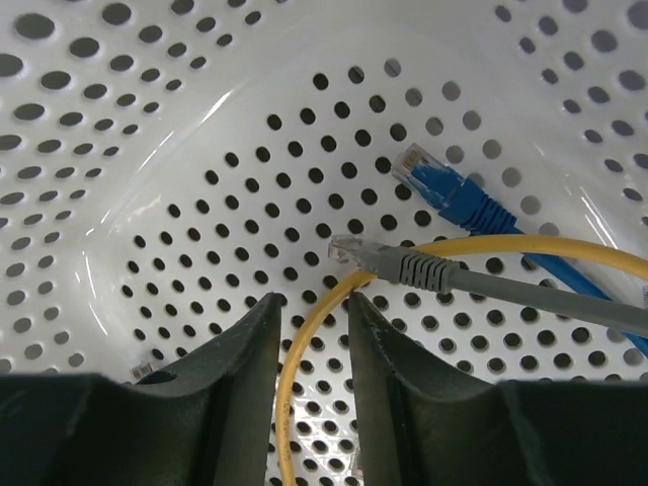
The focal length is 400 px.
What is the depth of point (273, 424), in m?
0.179
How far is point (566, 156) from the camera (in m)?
0.126
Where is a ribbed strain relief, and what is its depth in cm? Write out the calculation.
Position in the image: (426, 272)
Opposite edges: (401, 267), (448, 277)
Size in the image = √((448 - 401)² + (277 - 267)²) = 48 px
Real size ≈ 1.5 cm
Distance from the camera = focal length · real size / size in the image = 400 · 1.5 / 48 = 12.5 cm
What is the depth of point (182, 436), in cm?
4.9
